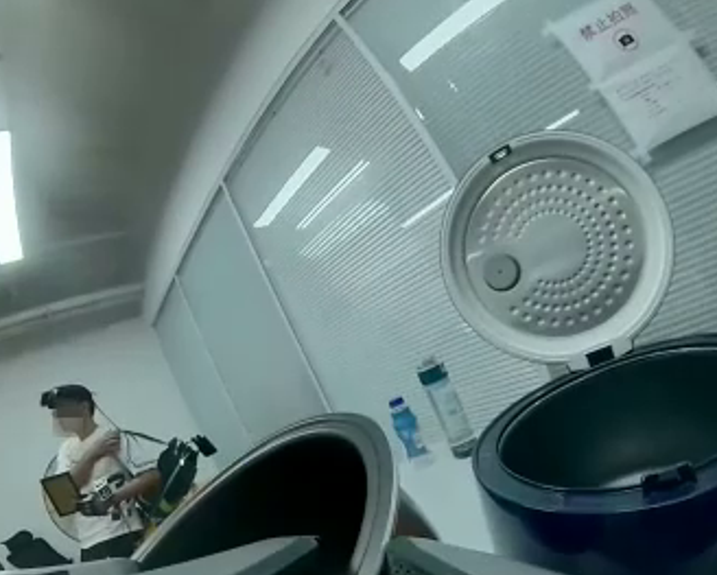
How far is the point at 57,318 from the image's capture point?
2.594 meters

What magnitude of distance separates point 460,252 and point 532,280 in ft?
0.314

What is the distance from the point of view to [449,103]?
1.098 metres

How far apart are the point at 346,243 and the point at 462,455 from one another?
99.3 cm

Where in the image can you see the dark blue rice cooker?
(663,477)

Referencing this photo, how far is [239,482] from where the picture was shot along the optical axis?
0.571 ft

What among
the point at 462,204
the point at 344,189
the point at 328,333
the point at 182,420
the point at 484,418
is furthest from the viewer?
the point at 182,420

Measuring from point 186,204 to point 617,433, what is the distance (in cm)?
257.2

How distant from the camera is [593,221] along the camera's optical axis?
0.343 meters

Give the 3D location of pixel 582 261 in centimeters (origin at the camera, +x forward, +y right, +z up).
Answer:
(35.0, 25.6, 4.1)

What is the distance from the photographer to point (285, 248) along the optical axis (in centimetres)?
170.1

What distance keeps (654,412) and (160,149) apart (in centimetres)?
300.7

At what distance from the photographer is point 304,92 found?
4.865 ft

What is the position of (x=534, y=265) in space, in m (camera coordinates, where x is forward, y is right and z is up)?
(0.378, 0.209, 0.033)

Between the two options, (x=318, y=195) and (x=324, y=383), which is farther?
(x=324, y=383)

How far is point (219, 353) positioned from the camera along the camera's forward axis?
233.9 cm

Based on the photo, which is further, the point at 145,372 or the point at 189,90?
the point at 145,372

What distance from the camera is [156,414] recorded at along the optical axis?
2858 millimetres
